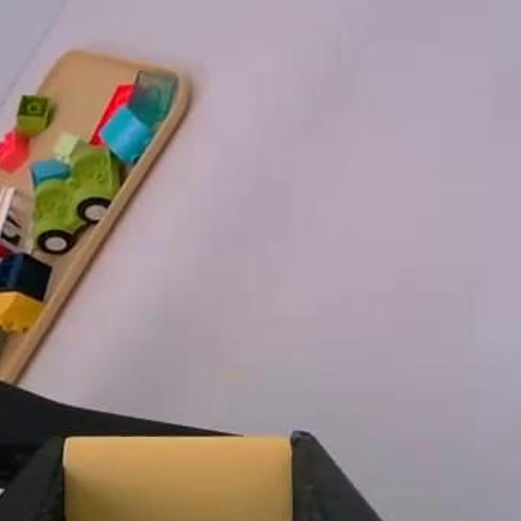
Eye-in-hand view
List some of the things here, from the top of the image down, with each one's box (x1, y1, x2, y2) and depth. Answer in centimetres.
1. teal translucent toy block: [129, 70, 178, 127]; 47.5 cm
2. red toy block: [90, 84, 135, 147]; 51.3 cm
3. green toy block: [17, 95, 51, 136]; 62.1 cm
4. blue toy block: [100, 106, 155, 164]; 46.1 cm
5. green toy block: [54, 132, 84, 165]; 50.7 cm
6. green toy car: [34, 144, 121, 254]; 48.0 cm
7. blue toy block: [31, 158, 70, 188]; 52.0 cm

